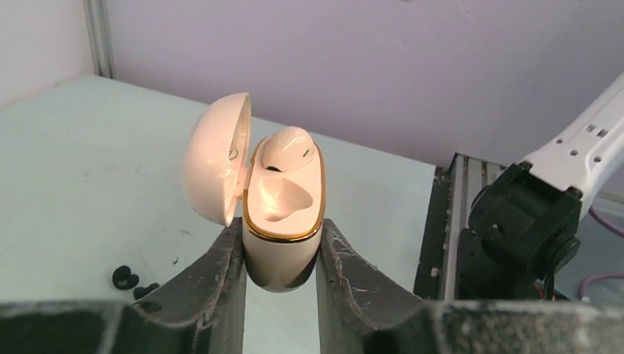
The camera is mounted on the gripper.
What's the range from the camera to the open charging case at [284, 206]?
11.5 centimeters.
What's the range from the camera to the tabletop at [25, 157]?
56.5 centimeters.
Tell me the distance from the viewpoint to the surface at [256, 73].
75.9 centimeters.
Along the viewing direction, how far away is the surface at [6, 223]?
45.8 centimeters.
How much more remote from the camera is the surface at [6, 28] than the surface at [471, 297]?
19.9 centimeters.
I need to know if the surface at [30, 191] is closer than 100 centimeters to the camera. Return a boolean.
True
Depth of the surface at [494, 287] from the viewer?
42.0 centimeters.
